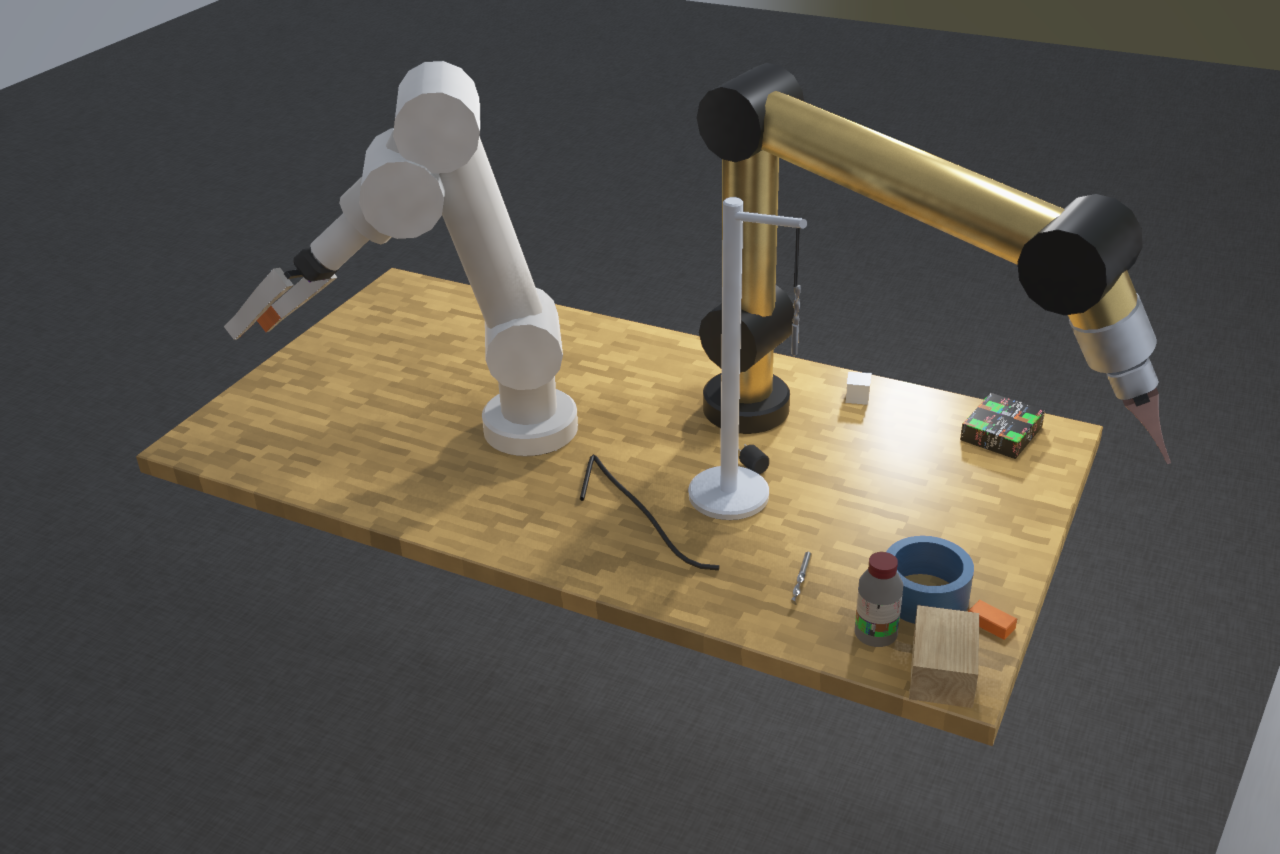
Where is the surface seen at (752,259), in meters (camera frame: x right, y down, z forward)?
(0.140, -0.209, 1.647)

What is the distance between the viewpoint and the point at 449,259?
162.84 inches

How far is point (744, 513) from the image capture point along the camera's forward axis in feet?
5.286

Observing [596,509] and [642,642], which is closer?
[596,509]

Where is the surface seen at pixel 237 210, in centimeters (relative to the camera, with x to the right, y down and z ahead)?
(-136.7, -73.5, 447.9)

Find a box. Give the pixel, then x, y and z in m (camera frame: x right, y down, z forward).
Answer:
[1002,425], at (0.473, -0.002, 1.722)

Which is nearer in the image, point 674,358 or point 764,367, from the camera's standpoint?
point 764,367

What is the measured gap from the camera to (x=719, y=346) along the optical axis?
67.74 inches

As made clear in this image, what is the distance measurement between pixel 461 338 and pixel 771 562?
2.246 ft

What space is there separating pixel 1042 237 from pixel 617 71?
4.469 m

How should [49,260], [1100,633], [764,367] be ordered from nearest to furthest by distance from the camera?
[764,367], [1100,633], [49,260]

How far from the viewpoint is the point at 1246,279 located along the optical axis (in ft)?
12.781

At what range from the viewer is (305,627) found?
2756 mm

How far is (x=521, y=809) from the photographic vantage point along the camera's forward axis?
7.708 feet

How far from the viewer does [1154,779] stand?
2368 millimetres

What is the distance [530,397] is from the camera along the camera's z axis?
1.716m

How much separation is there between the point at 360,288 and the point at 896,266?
163.0 cm

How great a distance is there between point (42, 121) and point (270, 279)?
425.8 cm
